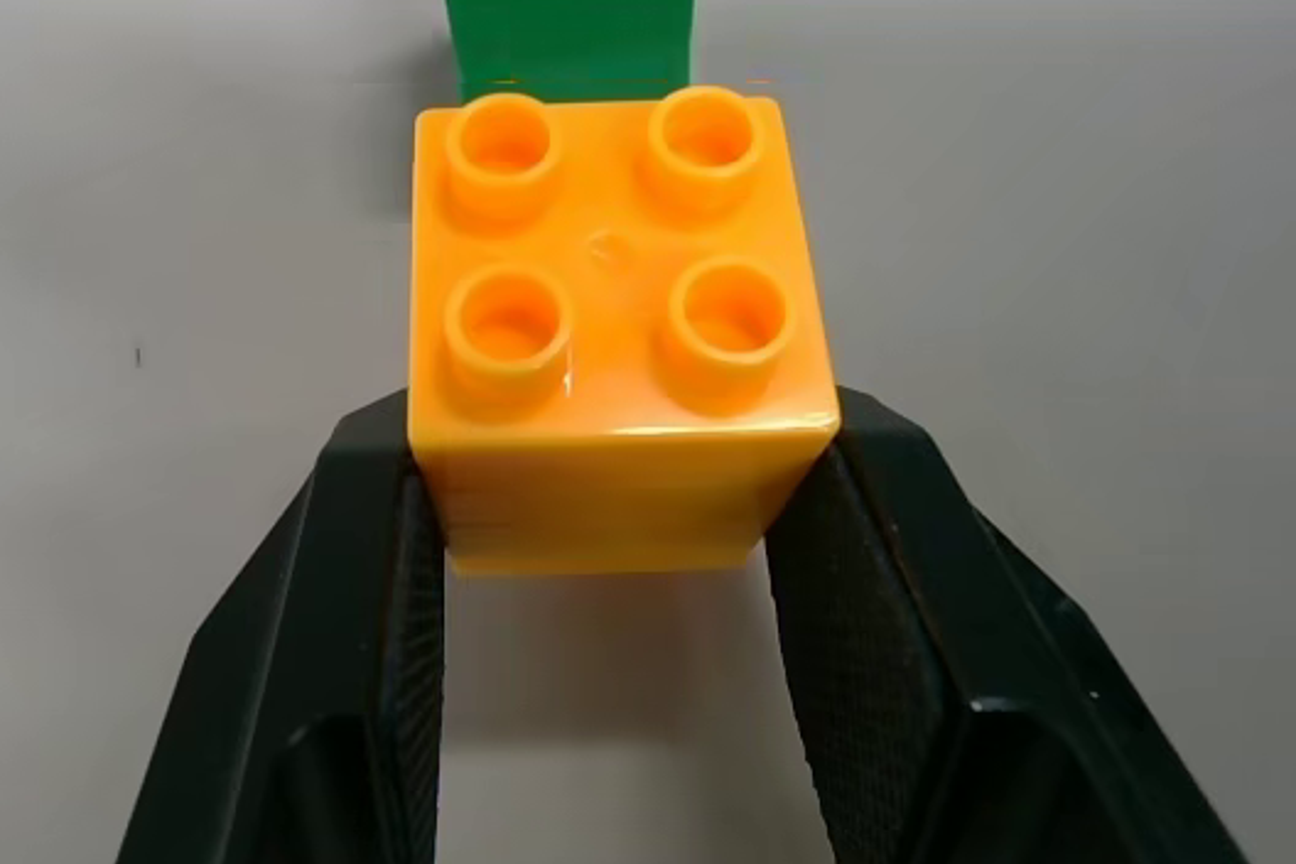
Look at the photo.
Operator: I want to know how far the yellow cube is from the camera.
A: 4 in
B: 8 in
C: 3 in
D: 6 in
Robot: C
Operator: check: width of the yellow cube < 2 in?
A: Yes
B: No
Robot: A
